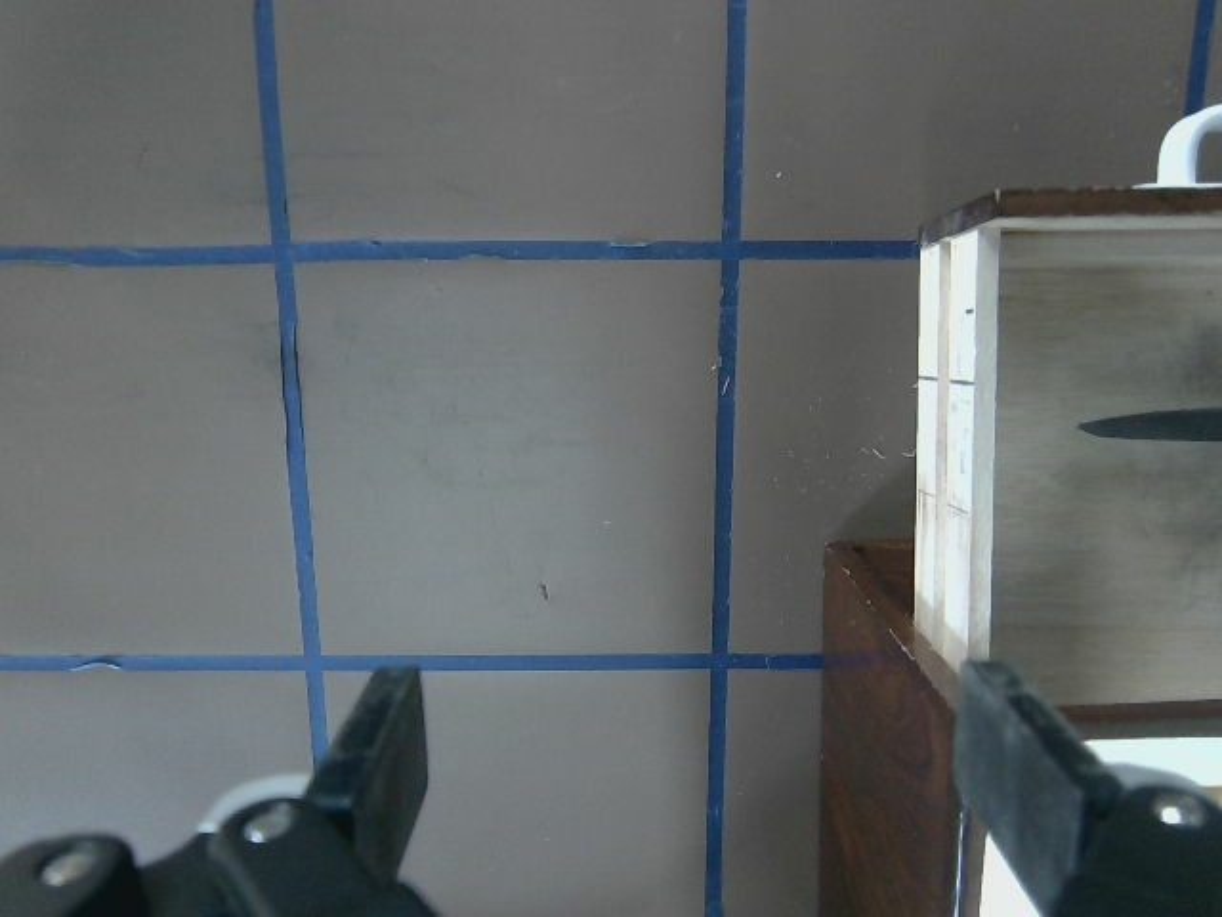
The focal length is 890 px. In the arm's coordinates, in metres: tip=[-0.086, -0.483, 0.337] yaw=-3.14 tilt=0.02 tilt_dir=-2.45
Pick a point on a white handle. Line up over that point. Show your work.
White handle: at (1180, 144)
Where the gripper would land: (650, 410)
Gap right in the picture ≈ 0.196 m
Gap up in the picture ≈ 0.117 m
Picture right, in the arm's axes = (cos(yaw), sin(yaw)) = (cos(-3.14), sin(-3.14)) = (-1.000, -0.002)
Picture up, in the arm's axes = (-sin(yaw), cos(yaw)) = (0.002, -1.000)
Move = gap right × picture right + gap up × picture up = 0.196 × (-1.000, -0.002) + 0.117 × (0.002, -1.000) = (-0.196, -0.117) m
Target = tip + move = (-0.086, -0.483) + (-0.196, -0.117) = (-0.282, -0.600) m
Distance to move = √((-0.196)² + (-0.117)²) = 0.228 m
Lined up before moving (within 0.02 m)? 0.228 ≥ 0.02, so no
